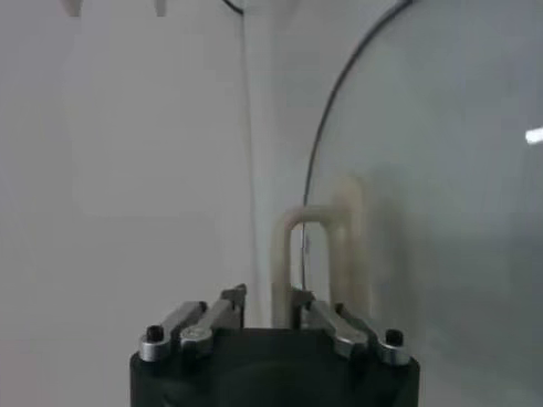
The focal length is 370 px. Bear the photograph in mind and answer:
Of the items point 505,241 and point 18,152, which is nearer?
point 505,241

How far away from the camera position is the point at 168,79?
0.549 metres

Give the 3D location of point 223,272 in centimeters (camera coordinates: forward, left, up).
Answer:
(56.0, 7.4, -10.7)

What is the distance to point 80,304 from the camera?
509 millimetres

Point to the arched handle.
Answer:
(321, 219)

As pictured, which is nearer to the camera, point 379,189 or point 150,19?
point 379,189

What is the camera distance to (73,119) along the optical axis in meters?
0.515

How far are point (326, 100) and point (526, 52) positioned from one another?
0.172m

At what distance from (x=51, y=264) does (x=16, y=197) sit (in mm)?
108

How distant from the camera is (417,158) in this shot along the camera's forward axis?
0.664 ft

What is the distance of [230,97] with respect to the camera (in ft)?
1.869

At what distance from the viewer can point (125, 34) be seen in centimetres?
53.6

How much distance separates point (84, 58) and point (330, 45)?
0.407 metres

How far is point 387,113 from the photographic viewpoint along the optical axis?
0.226 metres

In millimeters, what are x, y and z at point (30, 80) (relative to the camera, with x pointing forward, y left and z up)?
(502, 349, 178)

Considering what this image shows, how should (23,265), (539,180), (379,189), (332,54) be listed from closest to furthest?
1. (539,180)
2. (379,189)
3. (332,54)
4. (23,265)

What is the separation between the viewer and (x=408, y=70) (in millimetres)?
205

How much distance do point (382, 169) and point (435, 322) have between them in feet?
0.317
